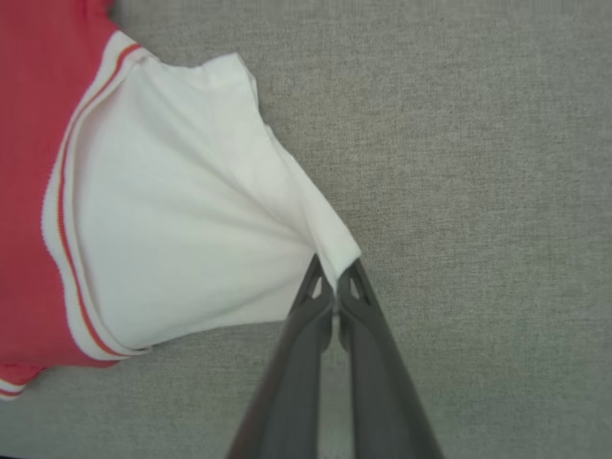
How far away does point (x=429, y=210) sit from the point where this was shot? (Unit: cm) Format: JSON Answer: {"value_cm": 13.5}
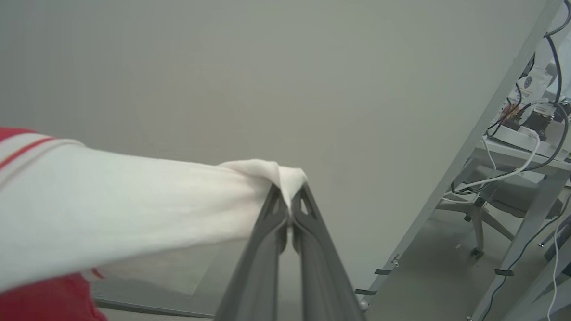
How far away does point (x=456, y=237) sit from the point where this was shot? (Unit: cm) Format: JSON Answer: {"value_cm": 168.9}
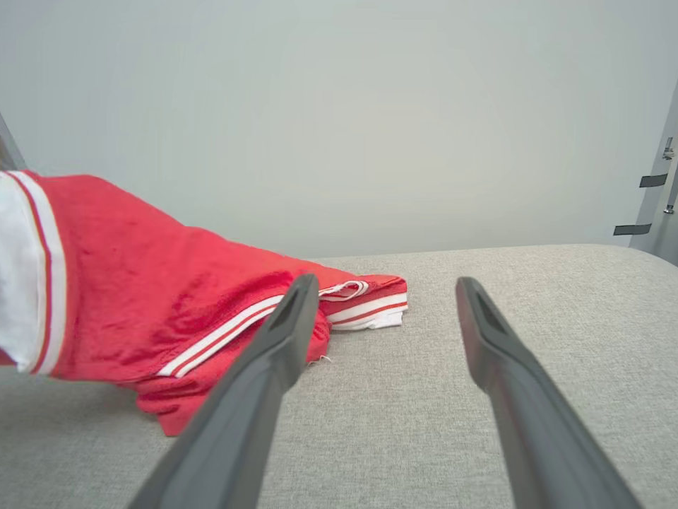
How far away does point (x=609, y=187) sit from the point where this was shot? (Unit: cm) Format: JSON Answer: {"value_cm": 55.9}
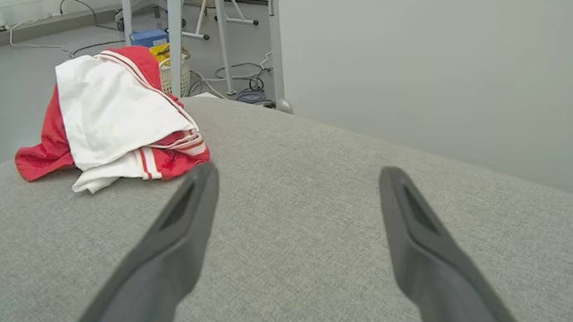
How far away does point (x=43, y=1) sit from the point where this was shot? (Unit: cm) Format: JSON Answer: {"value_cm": 280.0}
